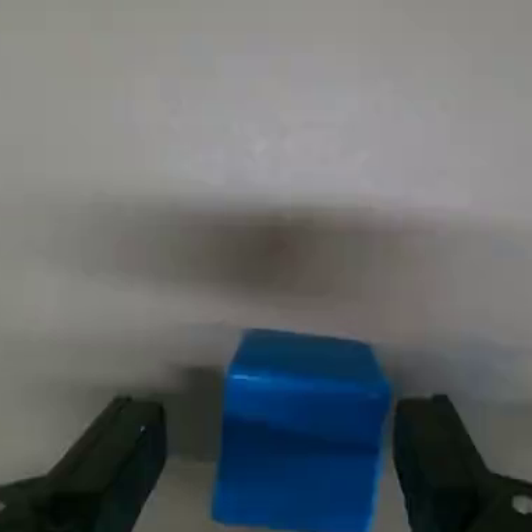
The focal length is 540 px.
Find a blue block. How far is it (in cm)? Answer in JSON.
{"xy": [301, 432], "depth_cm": 15.8}
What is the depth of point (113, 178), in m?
0.20
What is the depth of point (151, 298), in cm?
20.0
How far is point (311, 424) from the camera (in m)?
0.16
